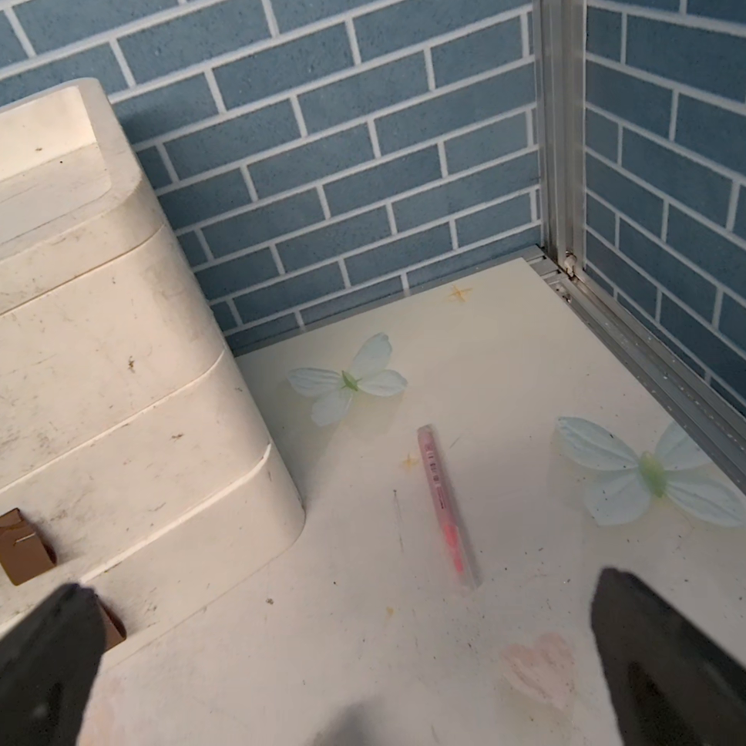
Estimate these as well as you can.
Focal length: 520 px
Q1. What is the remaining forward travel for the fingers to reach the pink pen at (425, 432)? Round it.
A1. 26cm

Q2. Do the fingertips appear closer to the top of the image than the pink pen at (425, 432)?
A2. no

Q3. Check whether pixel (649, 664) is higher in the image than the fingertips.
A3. no

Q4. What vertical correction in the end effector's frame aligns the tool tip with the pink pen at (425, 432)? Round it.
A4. down by 18cm

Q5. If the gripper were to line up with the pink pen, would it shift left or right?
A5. right

